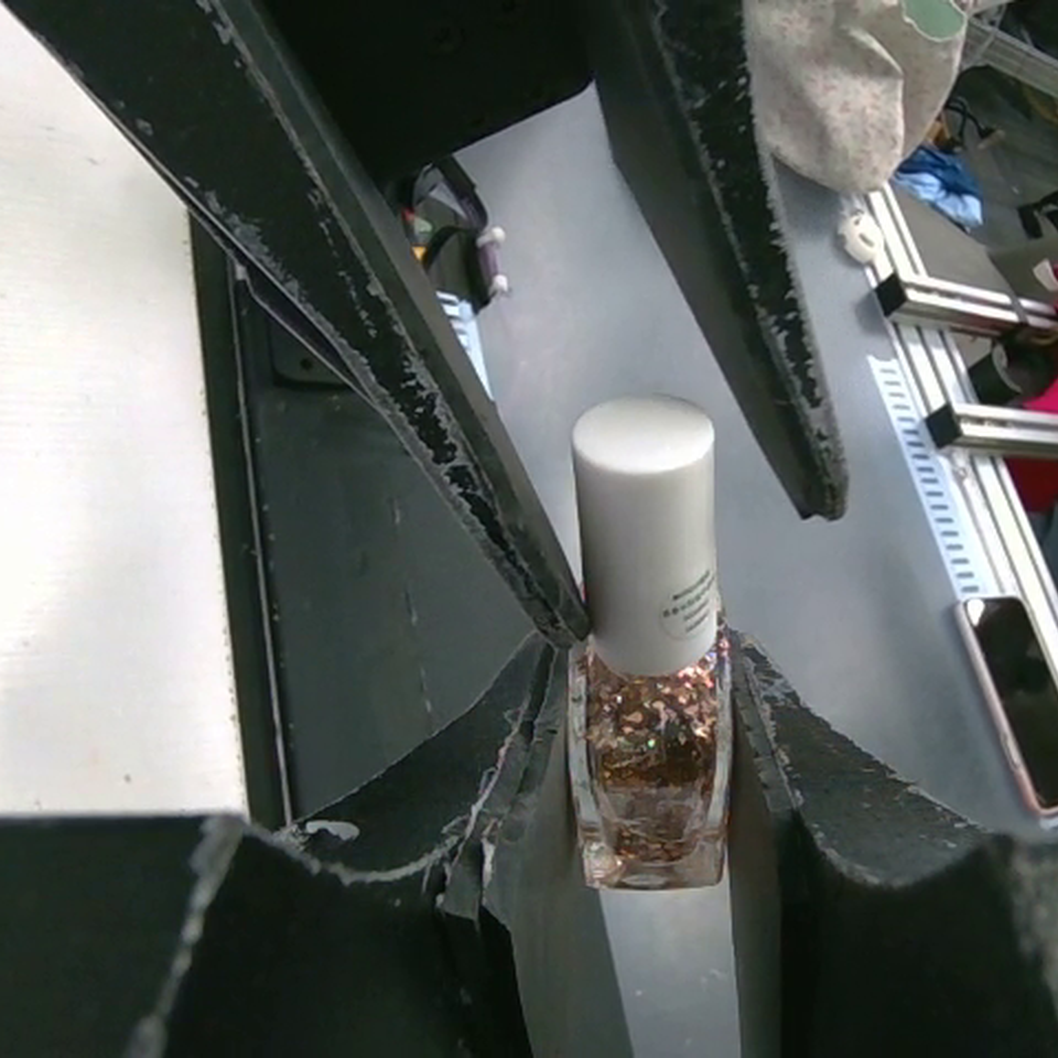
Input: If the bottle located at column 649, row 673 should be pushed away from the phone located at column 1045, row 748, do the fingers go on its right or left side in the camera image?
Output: right
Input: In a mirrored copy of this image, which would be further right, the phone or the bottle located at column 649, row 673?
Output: the bottle
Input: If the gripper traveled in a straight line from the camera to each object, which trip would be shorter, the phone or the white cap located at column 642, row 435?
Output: the white cap
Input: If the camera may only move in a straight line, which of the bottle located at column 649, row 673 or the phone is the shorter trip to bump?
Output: the bottle
